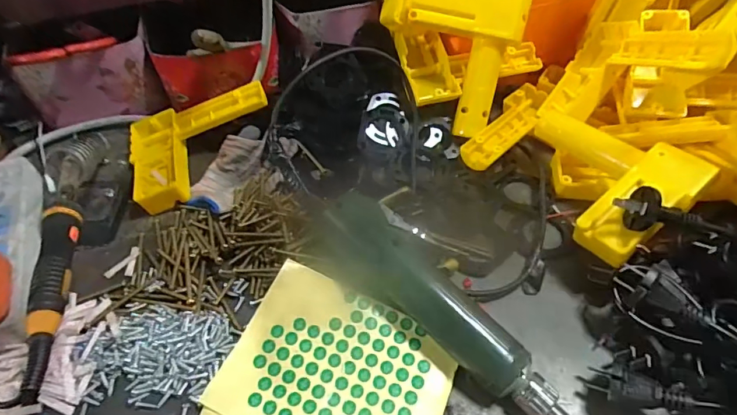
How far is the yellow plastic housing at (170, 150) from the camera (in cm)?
46.0
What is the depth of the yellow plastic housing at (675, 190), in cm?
34.7
